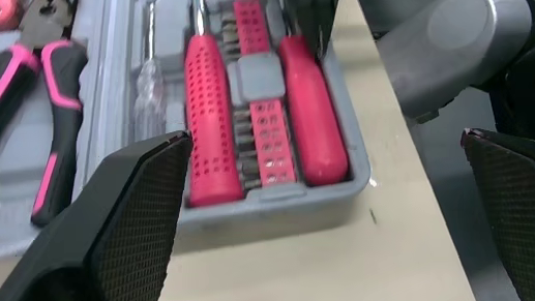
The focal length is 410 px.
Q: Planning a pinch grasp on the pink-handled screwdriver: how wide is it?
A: 22 millimeters
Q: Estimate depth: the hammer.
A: 205 millimeters
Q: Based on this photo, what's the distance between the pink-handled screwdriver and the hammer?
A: 51 millimeters
